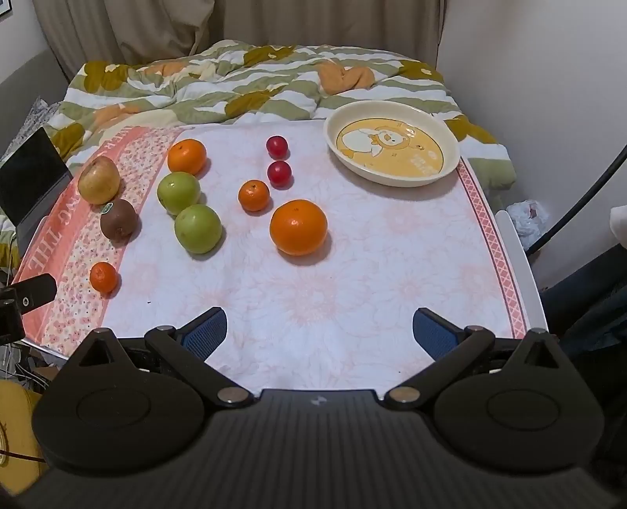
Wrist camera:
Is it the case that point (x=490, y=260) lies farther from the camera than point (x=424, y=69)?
No.
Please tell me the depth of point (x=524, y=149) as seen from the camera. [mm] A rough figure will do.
About 731 mm.
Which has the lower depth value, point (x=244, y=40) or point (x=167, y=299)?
Point (x=167, y=299).
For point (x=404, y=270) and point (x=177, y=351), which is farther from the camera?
Point (x=404, y=270).
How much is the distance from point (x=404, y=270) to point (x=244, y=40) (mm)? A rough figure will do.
About 1503 mm.
